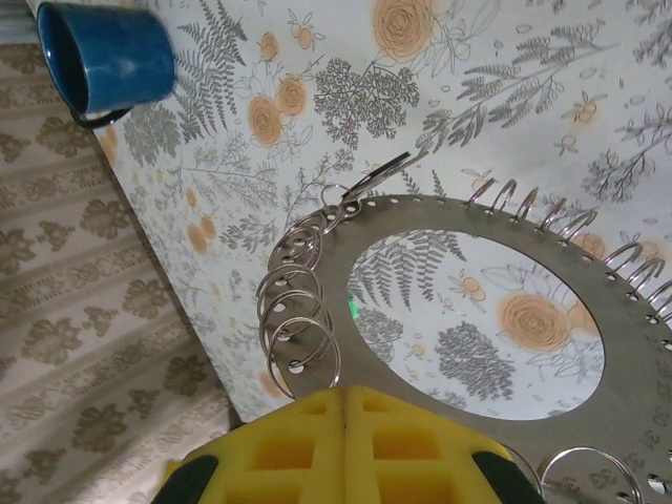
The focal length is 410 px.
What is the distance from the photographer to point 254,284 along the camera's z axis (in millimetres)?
448

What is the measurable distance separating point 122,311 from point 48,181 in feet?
0.735

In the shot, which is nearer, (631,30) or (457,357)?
(631,30)

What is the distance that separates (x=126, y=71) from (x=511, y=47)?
0.317 m

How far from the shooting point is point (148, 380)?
24.82 inches

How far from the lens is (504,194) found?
231 mm

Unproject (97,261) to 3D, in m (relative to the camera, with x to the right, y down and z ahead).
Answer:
(-0.372, 0.016, 0.626)

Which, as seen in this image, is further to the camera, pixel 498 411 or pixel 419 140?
pixel 498 411

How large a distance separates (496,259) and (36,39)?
30.37 inches

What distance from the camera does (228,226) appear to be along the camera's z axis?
1.444ft

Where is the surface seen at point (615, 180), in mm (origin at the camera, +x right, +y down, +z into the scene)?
(131, -34, 192)

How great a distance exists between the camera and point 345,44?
26.1 centimetres

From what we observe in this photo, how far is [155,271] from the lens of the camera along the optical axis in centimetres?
67.7

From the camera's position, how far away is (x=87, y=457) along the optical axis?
1.835 ft

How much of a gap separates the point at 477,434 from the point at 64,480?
0.667 metres

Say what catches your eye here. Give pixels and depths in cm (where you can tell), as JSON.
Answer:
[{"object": "flat grey metal ring plate", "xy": [347, 248]}, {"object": "thin wire split rings", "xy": [297, 315]}, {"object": "blue mug", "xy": [106, 53], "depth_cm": 33.8}]

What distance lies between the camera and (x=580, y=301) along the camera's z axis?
225mm

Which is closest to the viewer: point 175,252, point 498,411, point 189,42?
point 498,411
